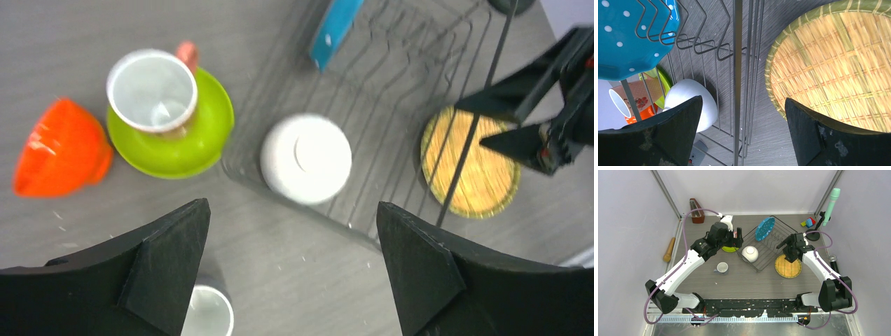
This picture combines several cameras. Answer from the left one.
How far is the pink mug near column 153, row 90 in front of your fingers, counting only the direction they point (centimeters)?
About 19.6 cm along the axis.

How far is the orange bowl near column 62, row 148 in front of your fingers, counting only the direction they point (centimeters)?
About 11.4 cm along the axis.

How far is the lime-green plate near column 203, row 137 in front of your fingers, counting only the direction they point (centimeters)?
About 20.7 cm along the axis.

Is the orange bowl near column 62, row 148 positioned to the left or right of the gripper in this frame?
Easy: left.

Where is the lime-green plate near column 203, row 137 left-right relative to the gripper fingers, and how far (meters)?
Close to 0.119 m left.

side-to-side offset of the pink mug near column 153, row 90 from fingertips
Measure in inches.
Roughly 6.0 in left.

